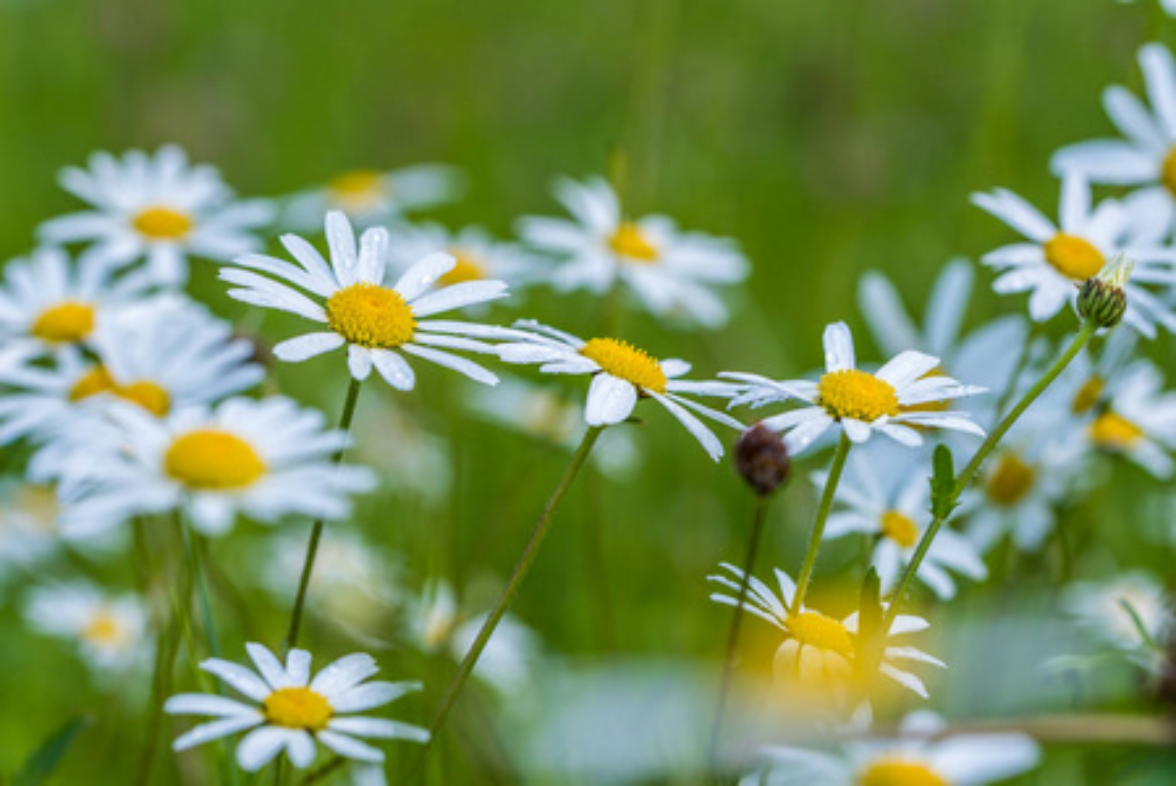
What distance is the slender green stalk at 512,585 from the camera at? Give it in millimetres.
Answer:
321 millimetres
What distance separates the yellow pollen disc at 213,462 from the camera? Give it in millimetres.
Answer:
354 millimetres
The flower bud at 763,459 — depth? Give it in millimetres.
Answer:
318 millimetres
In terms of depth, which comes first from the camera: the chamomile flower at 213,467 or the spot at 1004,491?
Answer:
the chamomile flower at 213,467
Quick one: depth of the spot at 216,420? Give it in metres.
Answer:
0.368 metres
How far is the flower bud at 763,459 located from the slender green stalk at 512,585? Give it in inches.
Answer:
1.5 inches
